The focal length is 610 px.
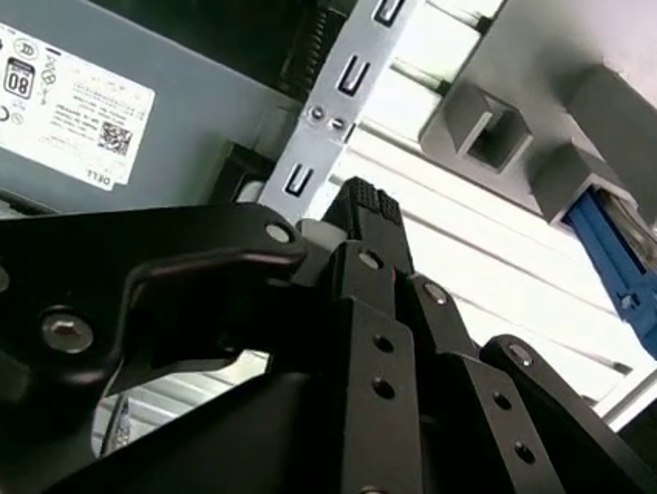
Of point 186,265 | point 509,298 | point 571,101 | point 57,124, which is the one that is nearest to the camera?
point 186,265

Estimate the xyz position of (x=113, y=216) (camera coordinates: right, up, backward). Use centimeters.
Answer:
(-3.4, 0.5, -9.6)

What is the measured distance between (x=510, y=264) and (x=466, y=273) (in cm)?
3.0

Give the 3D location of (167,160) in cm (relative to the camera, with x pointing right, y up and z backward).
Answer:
(-5.5, 3.0, -21.0)

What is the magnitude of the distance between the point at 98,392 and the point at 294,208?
0.135 metres

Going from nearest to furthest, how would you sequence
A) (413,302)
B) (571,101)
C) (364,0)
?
(413,302) < (364,0) < (571,101)

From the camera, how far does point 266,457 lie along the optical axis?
0.074 metres

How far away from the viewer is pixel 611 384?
46.9 cm

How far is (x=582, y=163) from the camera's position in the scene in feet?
1.114

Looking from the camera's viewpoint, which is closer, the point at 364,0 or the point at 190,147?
the point at 364,0

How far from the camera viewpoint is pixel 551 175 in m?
0.361

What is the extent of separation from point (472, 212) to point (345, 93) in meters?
0.234

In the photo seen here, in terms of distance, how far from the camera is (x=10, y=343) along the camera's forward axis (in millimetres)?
67

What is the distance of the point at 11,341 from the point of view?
0.220 ft

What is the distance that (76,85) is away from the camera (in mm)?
198

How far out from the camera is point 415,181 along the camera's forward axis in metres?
0.386

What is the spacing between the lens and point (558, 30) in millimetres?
328

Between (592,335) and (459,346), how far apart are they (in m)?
0.374

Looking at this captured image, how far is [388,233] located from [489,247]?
279mm

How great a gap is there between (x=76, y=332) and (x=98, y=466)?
0.67 inches

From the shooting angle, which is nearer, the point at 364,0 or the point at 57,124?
the point at 364,0

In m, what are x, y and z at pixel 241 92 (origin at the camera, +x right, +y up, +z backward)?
(-0.028, 0.049, -0.196)

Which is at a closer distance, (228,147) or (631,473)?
(631,473)
